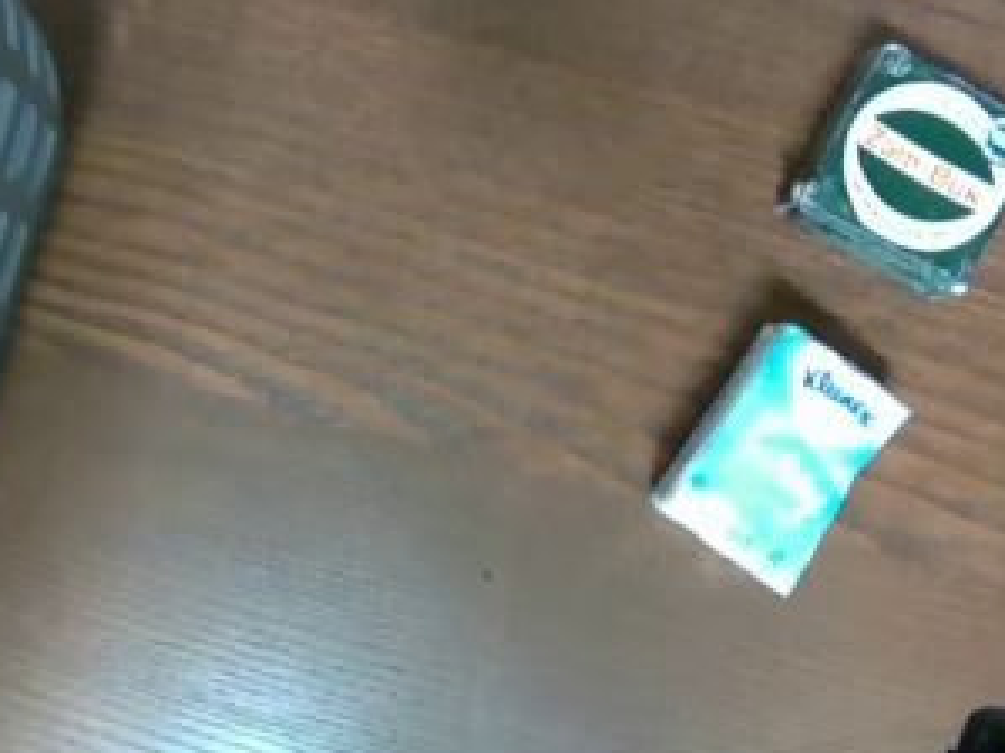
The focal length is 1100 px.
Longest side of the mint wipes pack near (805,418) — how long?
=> Approximately 7.3 cm.
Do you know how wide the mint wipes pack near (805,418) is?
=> Looks like 4.9 cm.
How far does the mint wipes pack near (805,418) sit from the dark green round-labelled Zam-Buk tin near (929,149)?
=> About 10.0 cm.
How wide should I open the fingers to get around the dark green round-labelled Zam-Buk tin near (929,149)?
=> Around 6.3 cm across.
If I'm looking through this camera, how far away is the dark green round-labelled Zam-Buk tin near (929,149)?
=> Approximately 35.8 cm.
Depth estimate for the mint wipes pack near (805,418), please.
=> The depth is 34.8 cm.
